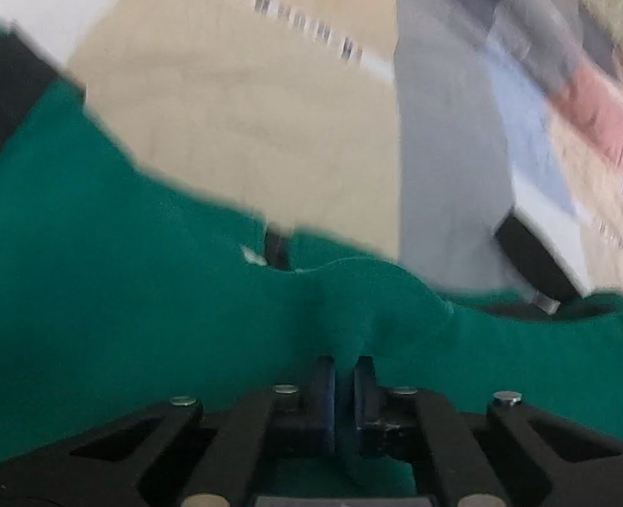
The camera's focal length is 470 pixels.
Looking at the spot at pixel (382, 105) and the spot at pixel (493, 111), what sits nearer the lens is the spot at pixel (382, 105).
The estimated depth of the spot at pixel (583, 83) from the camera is 25 inches.
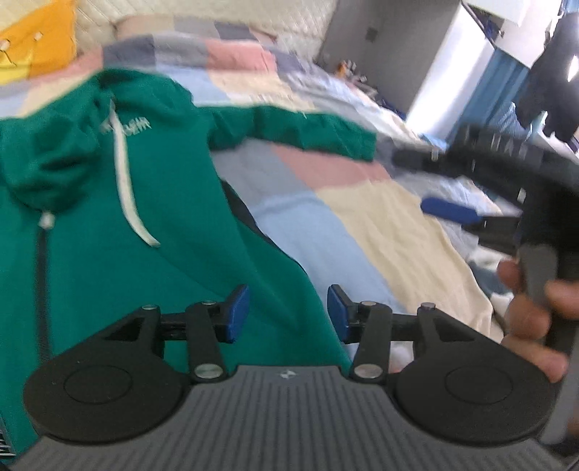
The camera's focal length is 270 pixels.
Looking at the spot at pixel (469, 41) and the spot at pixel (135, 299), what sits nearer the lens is the spot at pixel (135, 299).
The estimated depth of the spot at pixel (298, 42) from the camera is 44 inches.
